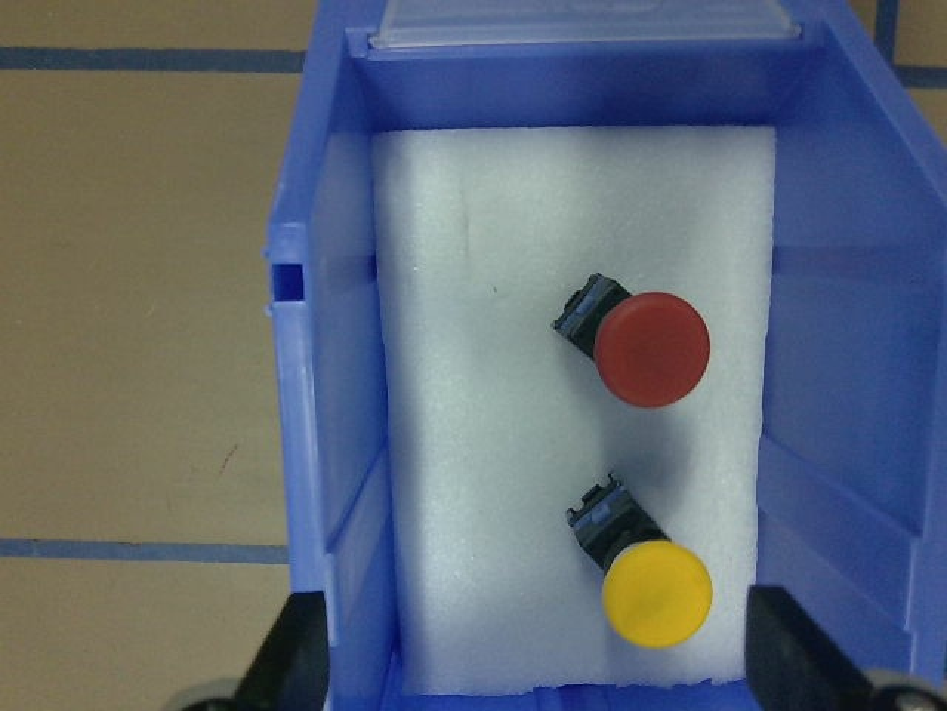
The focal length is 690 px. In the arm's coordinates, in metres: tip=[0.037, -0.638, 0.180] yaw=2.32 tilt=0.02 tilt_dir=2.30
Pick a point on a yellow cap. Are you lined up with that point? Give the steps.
Yellow cap: at (659, 588)
Going straight down, the gripper lands at: (500, 447)
Error right in the picture ~ 0.050 m
Error up in the picture ~ -0.031 m
Picture right, in the arm's axes = (cos(yaw), sin(yaw)) = (cos(2.32), sin(2.32)) = (-0.681, 0.732)
Picture up, in the arm's axes = (-sin(yaw), cos(yaw)) = (-0.732, -0.681)
Move = error right * picture right + error up * picture up = 0.050 * (-0.681, 0.732) + (-0.031) * (-0.732, -0.681) = (-0.011, 0.058) m
Goal = tip + move = (0.037, -0.638) + (-0.011, 0.058) = (0.026, -0.580) m
Distance to move = sqrt((-0.011)**2 + 0.058**2) = 0.059 m
Lined up (within 0.02 m)? 0.059 >= 0.02, so no
